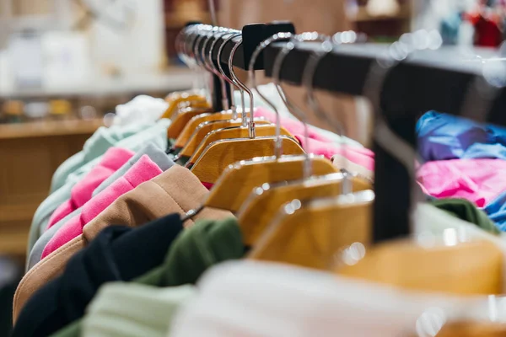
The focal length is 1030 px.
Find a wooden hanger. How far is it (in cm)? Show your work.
Location: (433, 267)
Edge pixels: (341, 267), (501, 269)
Apparent size = √((501 − 341)² + (269 − 267)²) = 160 px
True size ≈ 12.3 cm
Distance from the camera = focal length × true size ÷ apparent size = 1030 × 12.3 ÷ 160 = 79.2 cm
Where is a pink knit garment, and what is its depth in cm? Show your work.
Location: (104, 201)
Edge pixels: (42, 252), (153, 162)
Apparent size = √((153 − 42)² + (252 − 162)²) = 143 px
True size ≈ 15.8 cm
Distance from the camera = focal length × true size ÷ apparent size = 1030 × 15.8 ÷ 143 = 113.8 cm
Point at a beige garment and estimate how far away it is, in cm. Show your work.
Location: (126, 214)
Edge pixels: (14, 295), (198, 180)
Apparent size = √((198 − 14)² + (295 − 180)²) = 217 px
True size ≈ 21.8 cm
Distance from the camera = focal length × true size ÷ apparent size = 1030 × 21.8 ÷ 217 = 103.5 cm
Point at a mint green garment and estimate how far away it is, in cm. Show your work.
Location: (76, 176)
Edge pixels: (29, 235), (169, 120)
Apparent size = √((169 − 29)² + (235 − 120)²) = 181 px
True size ≈ 25.3 cm
Distance from the camera = focal length × true size ÷ apparent size = 1030 × 25.3 ÷ 181 = 144.0 cm
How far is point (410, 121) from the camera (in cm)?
85.9
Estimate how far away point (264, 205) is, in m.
0.92
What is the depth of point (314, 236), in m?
0.86
